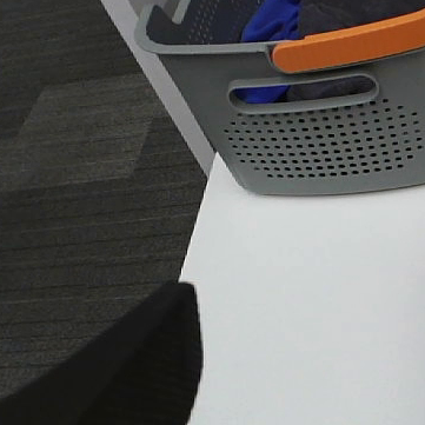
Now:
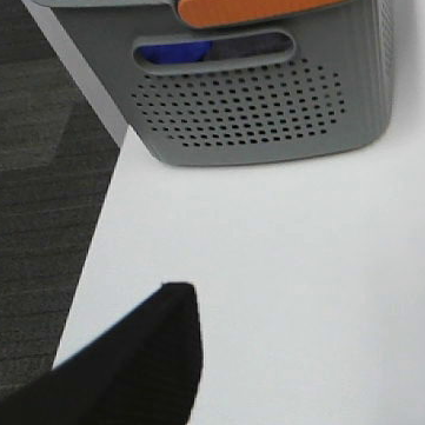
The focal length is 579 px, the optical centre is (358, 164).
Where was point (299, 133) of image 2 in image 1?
[377, 167]
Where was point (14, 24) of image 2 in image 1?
[99, 42]
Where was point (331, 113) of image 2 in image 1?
[408, 149]
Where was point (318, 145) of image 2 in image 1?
[395, 178]
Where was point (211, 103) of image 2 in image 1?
[296, 138]
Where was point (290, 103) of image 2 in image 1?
[369, 139]
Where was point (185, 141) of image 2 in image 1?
[270, 173]
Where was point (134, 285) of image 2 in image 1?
[222, 308]
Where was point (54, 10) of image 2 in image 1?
[160, 56]
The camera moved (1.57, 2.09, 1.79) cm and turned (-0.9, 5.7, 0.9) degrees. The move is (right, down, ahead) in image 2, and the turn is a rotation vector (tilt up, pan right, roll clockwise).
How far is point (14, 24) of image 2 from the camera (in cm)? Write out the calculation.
Match in image 1: (99, 42)
Lens distortion: too large to triangulate
Depth by eye ≈ 211.6 cm
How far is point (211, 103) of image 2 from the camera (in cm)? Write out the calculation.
Match in image 1: (296, 138)
Lens distortion: small
Without the rotation = (296, 138) rotated by (0.9, -5.7, -0.9) degrees = (236, 130)
Shift in y = 130 - 103 = 27 px
Pixels from centre = 130 - 164 = -34 px
Depth = (focal length × move down - pixels from centre × move ahead) / shift = (579 × 2.09 - (-34) × 1.79) / 27 = (1210.11 - (-60.86)) / 27 = 1270.97 / 27 = 47.1 cm
